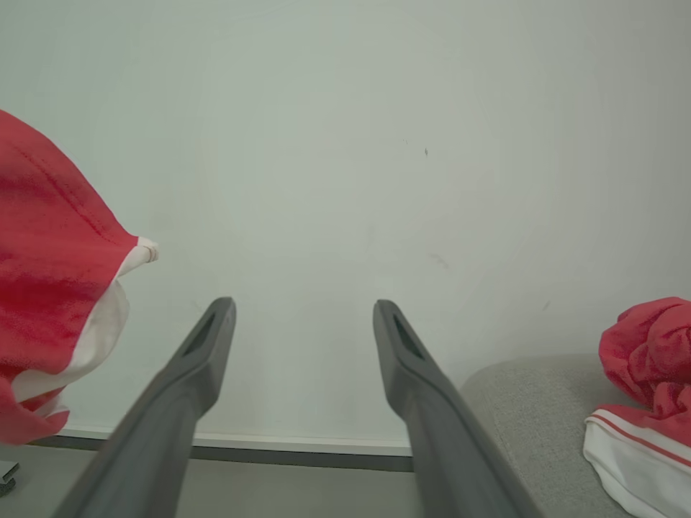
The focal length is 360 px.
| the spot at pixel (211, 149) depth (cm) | 53.3 |
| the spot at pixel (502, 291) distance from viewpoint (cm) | 56.4 |
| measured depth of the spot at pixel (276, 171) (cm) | 53.6 |
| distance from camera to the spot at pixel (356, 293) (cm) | 58.3 |
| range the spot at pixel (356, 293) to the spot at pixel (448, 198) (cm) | 20.0 |
